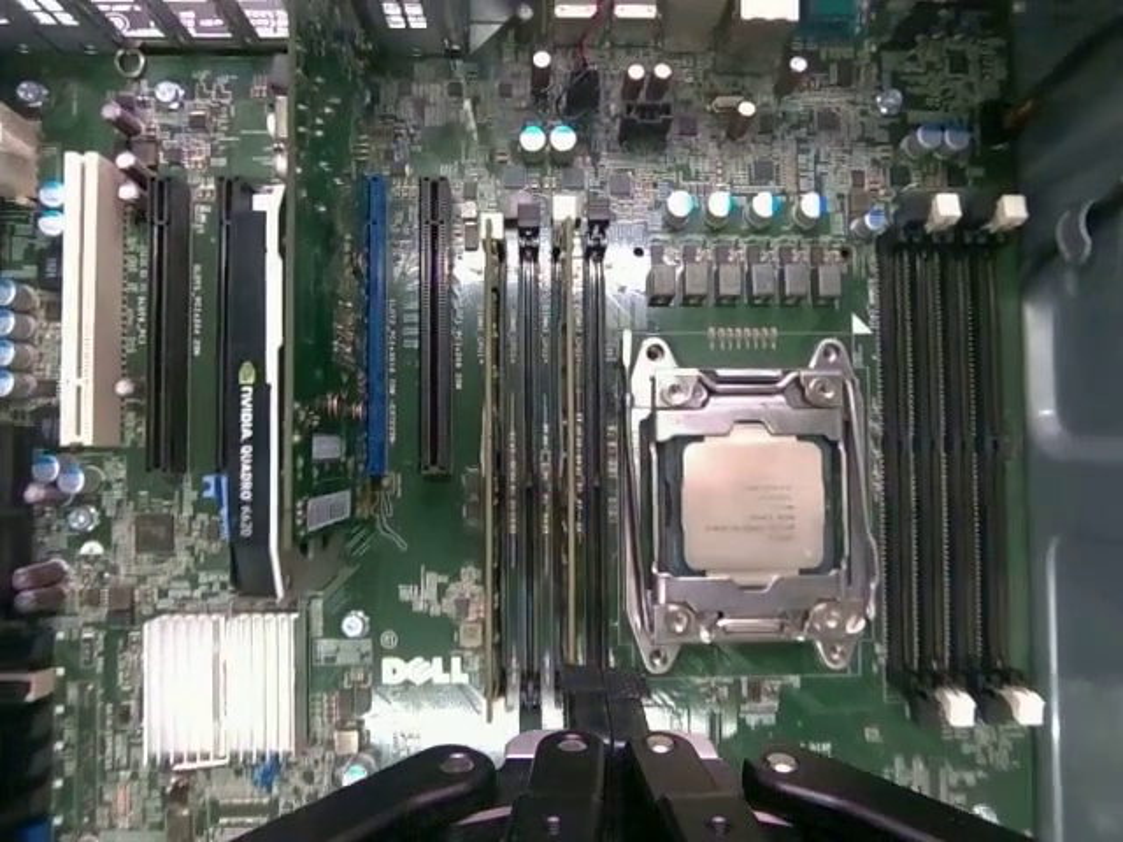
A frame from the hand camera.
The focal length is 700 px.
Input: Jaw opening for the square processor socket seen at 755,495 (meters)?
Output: roughly 0.044 m
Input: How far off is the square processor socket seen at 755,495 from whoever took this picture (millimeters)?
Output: About 209 mm.
